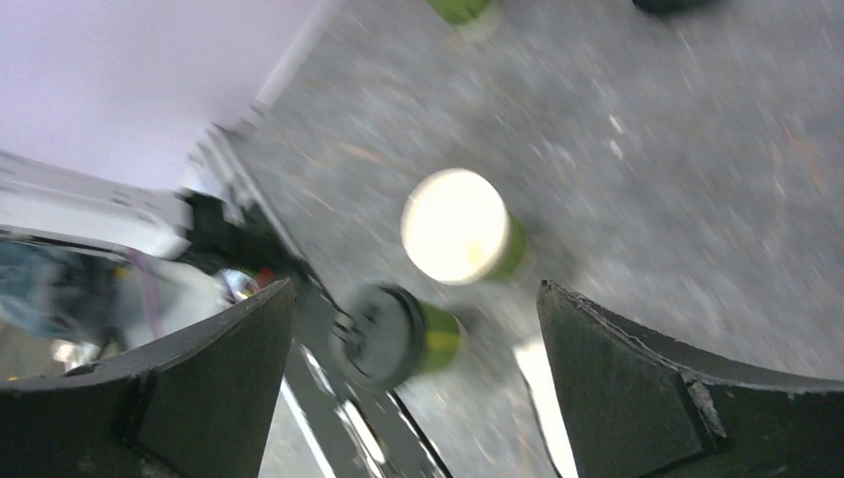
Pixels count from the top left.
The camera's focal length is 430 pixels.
Question: Which way, and how far, should the hand shift sideways to be centered on the black lid at (376, 341)?
[a] right: 3.4 centimeters
[b] left: 3.4 centimeters
Answer: b

Question: how far is the black lid at (376, 341) in front of gripper along the direction its pointing
[a] 11.8 centimeters
[b] 18.1 centimeters
[c] 7.6 centimeters
[d] 5.0 centimeters
Answer: c

